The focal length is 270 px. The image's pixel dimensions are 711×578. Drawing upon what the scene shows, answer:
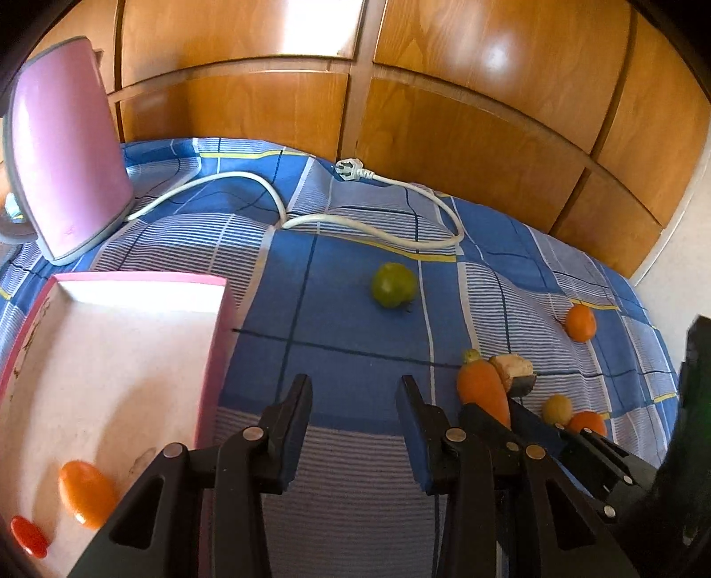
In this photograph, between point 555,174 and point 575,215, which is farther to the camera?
point 575,215

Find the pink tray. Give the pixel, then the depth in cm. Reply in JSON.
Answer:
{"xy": [213, 355], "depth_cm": 12.3}

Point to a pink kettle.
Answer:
(62, 146)

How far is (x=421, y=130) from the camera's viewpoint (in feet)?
0.967

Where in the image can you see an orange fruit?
(84, 493)

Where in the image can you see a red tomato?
[29,535]

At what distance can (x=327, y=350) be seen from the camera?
0.560ft

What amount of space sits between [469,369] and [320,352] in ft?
0.313

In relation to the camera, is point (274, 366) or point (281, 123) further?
point (281, 123)

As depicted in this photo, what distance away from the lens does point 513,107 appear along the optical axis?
24.4cm

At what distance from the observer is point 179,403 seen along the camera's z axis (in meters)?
0.123

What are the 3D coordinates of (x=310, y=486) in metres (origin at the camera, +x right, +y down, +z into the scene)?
(-0.022, 0.089, 0.117)

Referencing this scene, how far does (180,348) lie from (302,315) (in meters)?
0.085

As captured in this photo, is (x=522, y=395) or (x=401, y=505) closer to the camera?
(x=401, y=505)

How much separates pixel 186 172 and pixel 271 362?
318 mm

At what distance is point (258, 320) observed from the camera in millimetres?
174

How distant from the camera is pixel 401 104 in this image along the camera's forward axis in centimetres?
26.9

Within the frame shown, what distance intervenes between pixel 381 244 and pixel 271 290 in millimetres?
106

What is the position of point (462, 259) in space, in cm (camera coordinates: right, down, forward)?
(10.5, -4.8, 24.4)

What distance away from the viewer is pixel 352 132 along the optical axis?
30.6 centimetres

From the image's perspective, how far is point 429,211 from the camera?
11.49 inches
